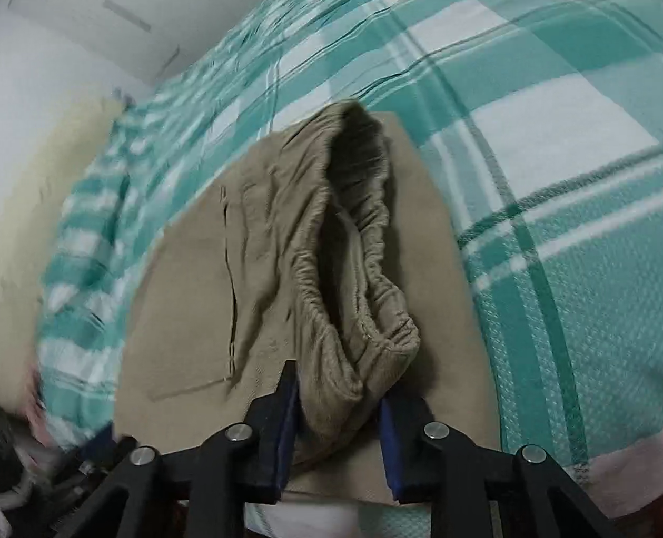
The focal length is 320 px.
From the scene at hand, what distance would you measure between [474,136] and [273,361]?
154mm

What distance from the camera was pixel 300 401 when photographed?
102 millimetres

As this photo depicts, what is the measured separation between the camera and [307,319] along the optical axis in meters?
0.113

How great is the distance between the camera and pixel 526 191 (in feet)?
0.406

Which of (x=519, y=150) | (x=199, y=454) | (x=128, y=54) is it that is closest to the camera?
(x=199, y=454)

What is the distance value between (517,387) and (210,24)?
84.86 inches

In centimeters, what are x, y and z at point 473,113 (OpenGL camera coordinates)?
(8.2, 9.2, -16.1)

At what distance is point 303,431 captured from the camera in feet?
0.329

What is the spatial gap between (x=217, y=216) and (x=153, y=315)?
3.49 inches

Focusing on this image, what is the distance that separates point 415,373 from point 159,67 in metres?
2.316

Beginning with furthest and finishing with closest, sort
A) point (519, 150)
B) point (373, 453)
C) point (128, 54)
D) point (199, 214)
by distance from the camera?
point (128, 54) → point (199, 214) → point (519, 150) → point (373, 453)

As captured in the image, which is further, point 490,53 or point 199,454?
point 490,53

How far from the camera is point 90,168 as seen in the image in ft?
3.020

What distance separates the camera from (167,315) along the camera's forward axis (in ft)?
0.654

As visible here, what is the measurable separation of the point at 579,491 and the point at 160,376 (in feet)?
0.717

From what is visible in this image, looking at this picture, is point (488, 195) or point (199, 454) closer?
point (199, 454)

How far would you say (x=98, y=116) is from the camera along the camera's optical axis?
50.06 inches

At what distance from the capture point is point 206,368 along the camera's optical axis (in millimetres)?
165

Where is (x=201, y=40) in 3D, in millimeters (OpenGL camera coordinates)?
(-784, 1396, -1490)

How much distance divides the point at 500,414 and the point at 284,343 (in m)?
0.093

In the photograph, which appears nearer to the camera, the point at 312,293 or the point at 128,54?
the point at 312,293

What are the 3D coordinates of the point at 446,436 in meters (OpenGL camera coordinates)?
(0.029, -0.042, -0.070)

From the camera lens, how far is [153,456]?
0.207 ft
